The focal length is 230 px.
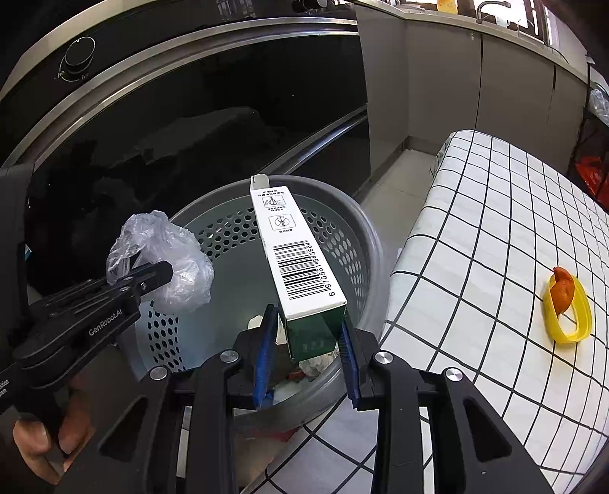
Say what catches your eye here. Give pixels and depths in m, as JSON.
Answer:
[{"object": "basket", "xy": [365, 250], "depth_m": 0.179}, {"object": "checked cloth", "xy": [476, 235], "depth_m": 0.191}, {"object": "bag", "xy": [190, 271], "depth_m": 0.177}]

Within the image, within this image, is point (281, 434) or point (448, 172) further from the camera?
point (448, 172)

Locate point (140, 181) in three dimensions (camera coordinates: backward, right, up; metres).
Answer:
(-0.255, -0.232, 0.110)

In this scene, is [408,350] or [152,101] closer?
[408,350]

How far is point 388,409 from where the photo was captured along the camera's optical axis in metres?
0.054

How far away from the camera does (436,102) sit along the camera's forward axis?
2.629 ft

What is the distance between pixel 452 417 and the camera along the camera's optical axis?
0.047m

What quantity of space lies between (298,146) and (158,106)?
32.1 cm

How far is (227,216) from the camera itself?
11.57 inches

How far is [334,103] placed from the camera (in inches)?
19.67

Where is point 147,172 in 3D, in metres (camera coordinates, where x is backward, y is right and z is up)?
(-0.259, -0.223, 0.123)

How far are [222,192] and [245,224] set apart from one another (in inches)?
2.28

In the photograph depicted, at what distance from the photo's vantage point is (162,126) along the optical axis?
0.792 ft

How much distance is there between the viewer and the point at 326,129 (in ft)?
1.711

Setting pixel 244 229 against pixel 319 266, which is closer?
pixel 319 266

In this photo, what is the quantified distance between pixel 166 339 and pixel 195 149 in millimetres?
274

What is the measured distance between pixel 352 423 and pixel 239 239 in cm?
27.2

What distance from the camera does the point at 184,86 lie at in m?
0.230
